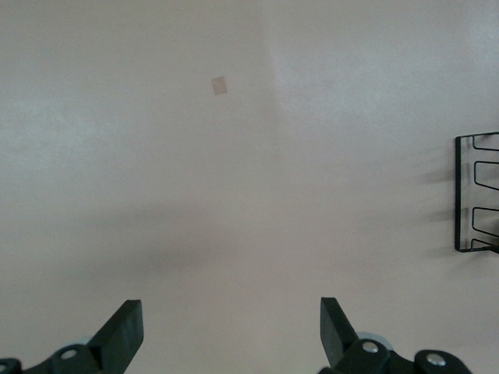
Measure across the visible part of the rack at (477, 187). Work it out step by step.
True size: about 22.7 cm
Edge pixels: (476, 134), (476, 251)
Apparent size = 251 - 134 = 117 px
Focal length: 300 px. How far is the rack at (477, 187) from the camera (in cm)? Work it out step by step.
Depth = focal length * true size / apparent size = 300 * 22.7 / 117 = 58.2 cm
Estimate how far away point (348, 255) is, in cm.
59.3
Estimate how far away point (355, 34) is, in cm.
53.2
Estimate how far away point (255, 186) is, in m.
0.571
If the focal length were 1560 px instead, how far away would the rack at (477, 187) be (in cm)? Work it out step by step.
Depth = focal length * true size / apparent size = 1560 * 22.7 / 117 = 302.7 cm
